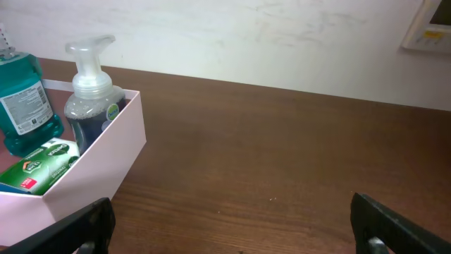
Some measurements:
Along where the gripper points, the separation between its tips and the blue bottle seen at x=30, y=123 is 209 mm.
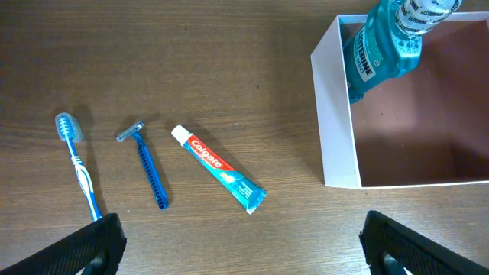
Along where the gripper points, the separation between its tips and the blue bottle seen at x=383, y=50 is 178 mm.
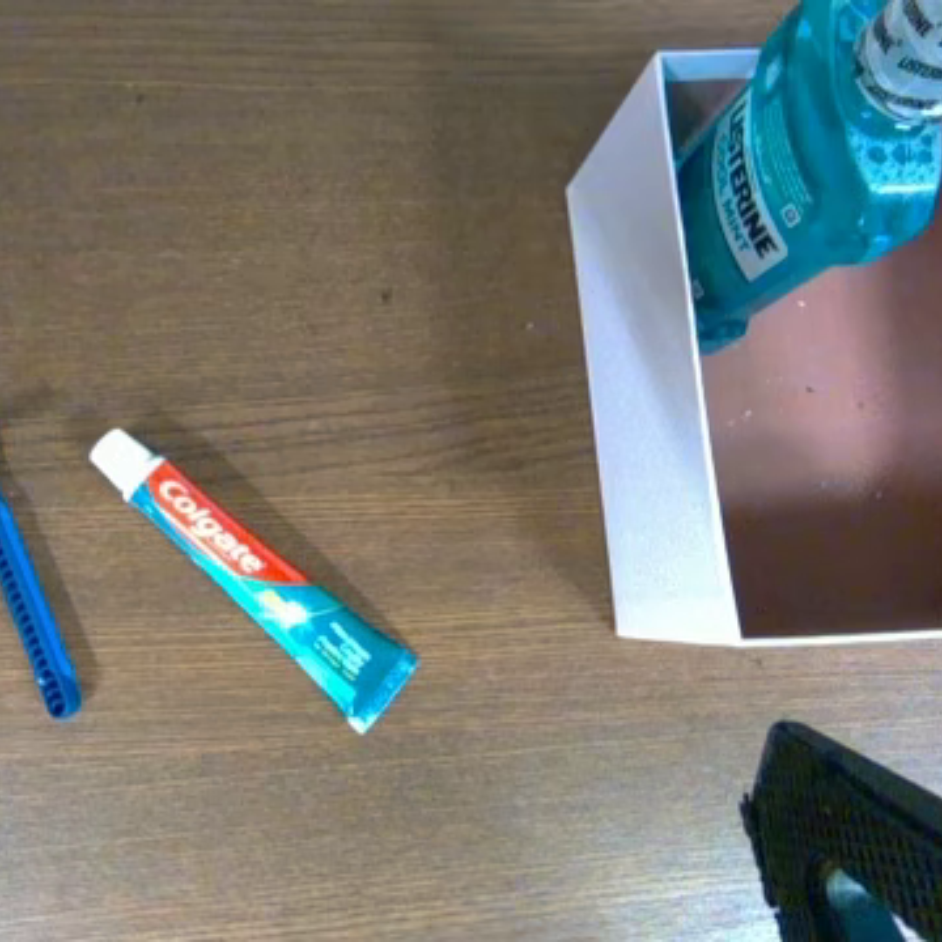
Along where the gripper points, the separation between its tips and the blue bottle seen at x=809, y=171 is 180 mm.
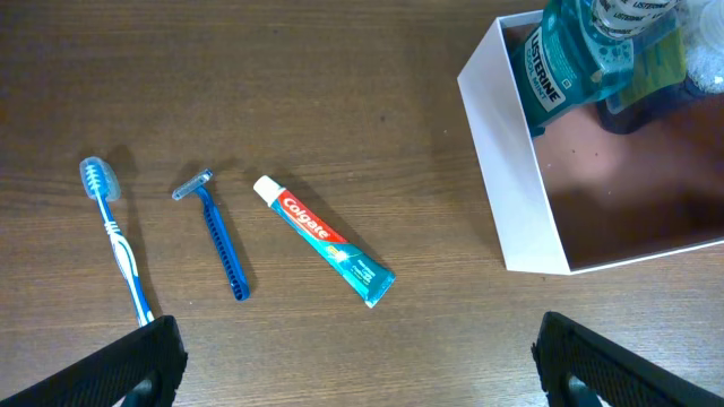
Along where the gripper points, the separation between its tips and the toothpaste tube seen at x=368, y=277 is 184 mm.
